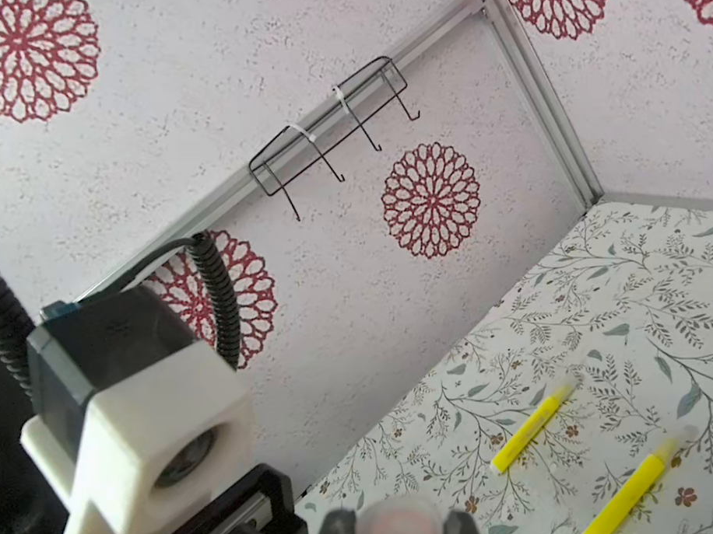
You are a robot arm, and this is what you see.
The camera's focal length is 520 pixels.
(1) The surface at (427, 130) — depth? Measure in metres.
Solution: around 0.791 metres
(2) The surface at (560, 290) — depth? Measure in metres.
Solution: around 0.714 metres
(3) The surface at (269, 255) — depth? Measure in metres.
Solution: around 0.757 metres
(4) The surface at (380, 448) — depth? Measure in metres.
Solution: around 0.715 metres
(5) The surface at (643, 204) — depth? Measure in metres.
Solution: around 0.733 metres
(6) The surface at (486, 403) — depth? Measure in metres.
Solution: around 0.644 metres
